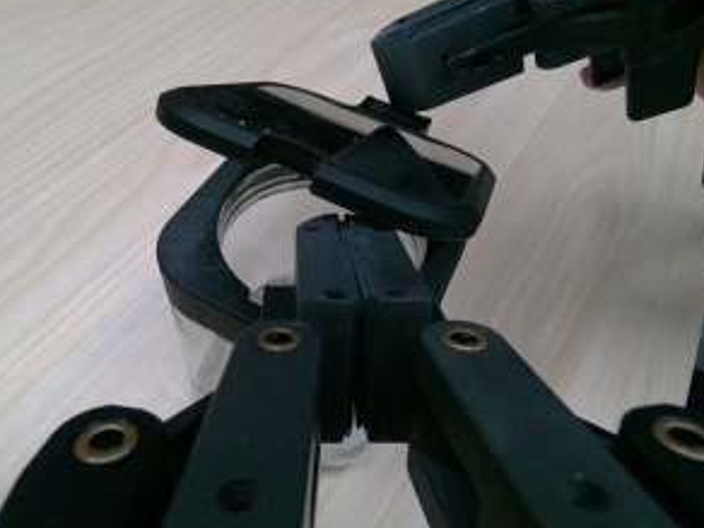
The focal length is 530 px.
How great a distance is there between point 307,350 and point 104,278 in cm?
17.8

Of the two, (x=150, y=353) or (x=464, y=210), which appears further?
(x=150, y=353)

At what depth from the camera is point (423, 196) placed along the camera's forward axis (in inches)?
5.17

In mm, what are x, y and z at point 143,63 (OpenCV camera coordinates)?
(-131, -126, 317)

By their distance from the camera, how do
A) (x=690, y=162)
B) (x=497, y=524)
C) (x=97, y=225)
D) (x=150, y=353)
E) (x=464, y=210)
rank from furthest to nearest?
(x=690, y=162) > (x=97, y=225) > (x=150, y=353) > (x=464, y=210) > (x=497, y=524)

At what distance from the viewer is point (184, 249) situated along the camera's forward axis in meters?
0.13

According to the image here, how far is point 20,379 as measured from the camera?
0.612ft

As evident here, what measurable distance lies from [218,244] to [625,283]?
0.20 meters

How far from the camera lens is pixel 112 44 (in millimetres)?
326

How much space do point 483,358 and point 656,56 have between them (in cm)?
11.9

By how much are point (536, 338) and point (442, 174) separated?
0.12 meters

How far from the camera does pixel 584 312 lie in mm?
244

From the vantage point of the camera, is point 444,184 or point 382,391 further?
point 444,184

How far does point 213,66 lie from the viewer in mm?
325

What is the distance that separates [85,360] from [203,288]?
0.374 ft

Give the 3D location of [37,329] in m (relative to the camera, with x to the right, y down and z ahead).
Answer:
(-0.127, 0.026, 0.200)

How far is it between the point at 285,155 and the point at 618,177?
235mm

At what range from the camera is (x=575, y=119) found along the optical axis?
0.34 metres

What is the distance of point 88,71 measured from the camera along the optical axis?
306 millimetres

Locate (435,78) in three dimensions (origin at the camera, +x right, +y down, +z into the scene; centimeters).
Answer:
(2.3, -5.3, 15.1)

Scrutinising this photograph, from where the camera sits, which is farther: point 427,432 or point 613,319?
point 613,319

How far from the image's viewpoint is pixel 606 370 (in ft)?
0.74

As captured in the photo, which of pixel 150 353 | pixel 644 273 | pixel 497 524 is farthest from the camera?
pixel 644 273
